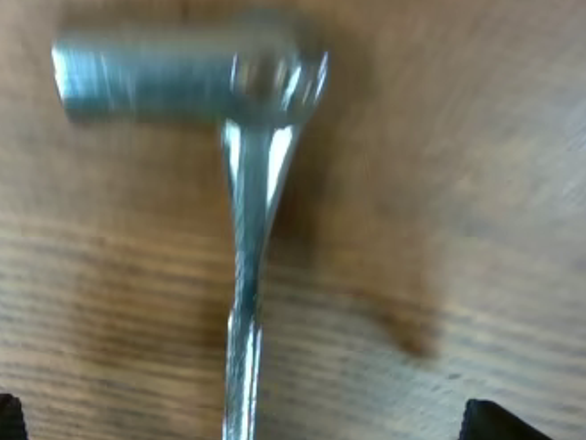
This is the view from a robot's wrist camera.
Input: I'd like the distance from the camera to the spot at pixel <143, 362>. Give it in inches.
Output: 4.2 in
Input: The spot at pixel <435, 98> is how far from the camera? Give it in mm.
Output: 92 mm
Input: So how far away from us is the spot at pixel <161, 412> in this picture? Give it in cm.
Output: 11.1 cm
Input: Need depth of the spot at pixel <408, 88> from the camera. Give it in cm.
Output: 9.1 cm
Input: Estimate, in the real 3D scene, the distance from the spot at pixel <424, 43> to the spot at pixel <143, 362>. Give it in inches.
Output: 2.9 in
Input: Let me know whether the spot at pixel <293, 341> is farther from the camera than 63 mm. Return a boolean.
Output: True
